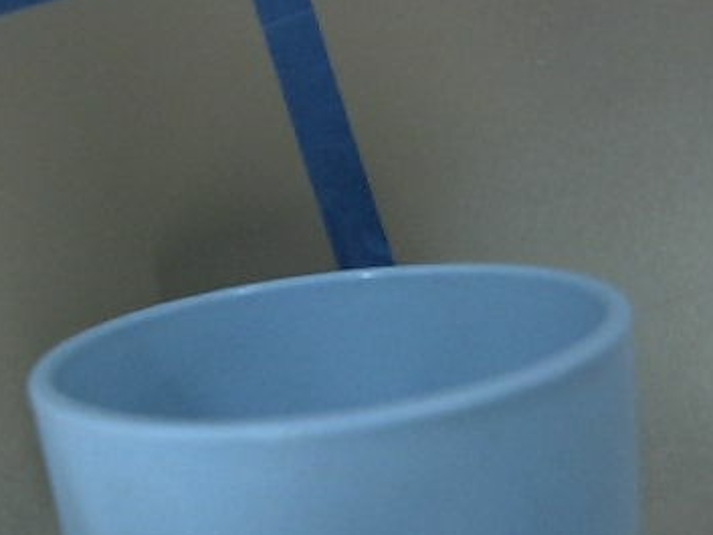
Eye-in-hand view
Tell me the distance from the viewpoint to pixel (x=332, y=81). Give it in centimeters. Pixel (x=332, y=81) sits about 17.5 cm away.
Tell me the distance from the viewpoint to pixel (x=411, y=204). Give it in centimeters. Pixel (x=411, y=204) sits about 17.8 cm away.
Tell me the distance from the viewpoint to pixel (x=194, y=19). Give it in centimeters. Pixel (x=194, y=19) sits about 16.9 cm away.
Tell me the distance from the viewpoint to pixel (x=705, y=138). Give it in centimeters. Pixel (x=705, y=138) sits about 19.3 cm away.
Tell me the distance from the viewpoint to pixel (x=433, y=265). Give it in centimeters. Pixel (x=433, y=265) sits about 16.9 cm away.
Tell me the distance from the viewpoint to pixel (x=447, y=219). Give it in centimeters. Pixel (x=447, y=219) sits about 18.0 cm away.
